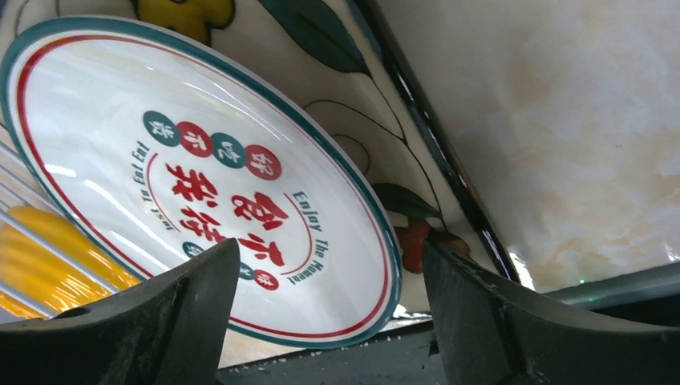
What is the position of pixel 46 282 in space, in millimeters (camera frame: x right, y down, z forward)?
(-208, 62, 242)

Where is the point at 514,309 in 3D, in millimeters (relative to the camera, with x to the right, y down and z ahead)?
(37, 24, 73)

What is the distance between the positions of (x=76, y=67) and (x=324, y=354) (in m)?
0.274

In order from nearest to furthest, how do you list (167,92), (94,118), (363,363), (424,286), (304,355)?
(424,286) → (167,92) → (94,118) → (363,363) → (304,355)

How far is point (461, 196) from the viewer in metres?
0.118

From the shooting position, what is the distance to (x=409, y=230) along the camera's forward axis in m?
0.150

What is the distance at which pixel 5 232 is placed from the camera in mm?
244

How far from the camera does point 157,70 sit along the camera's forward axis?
0.381 feet

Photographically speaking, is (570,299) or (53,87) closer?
(53,87)

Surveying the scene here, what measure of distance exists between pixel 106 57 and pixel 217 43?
3.8 cm

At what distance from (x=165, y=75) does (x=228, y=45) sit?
0.024 metres

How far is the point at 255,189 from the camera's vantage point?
0.492ft

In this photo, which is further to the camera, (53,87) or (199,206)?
(199,206)

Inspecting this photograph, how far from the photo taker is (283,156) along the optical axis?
12.6 centimetres

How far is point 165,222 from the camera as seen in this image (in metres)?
0.192

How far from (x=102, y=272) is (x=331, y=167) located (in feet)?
0.719

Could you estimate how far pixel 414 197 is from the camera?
0.437 feet
